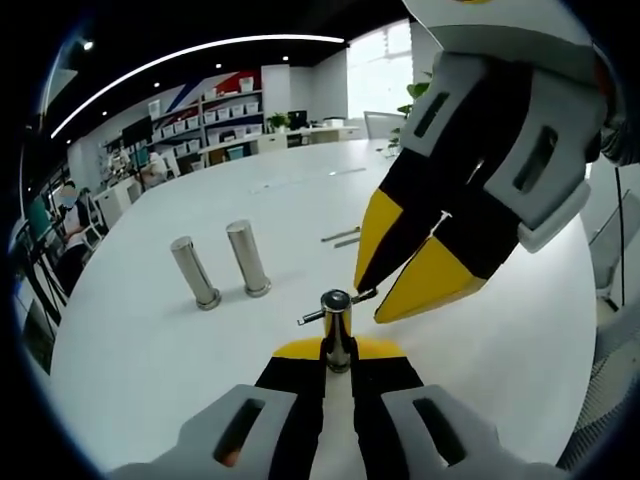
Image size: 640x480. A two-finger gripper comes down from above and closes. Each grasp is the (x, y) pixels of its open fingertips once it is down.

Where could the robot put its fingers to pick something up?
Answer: [[224, 267], [271, 251]]

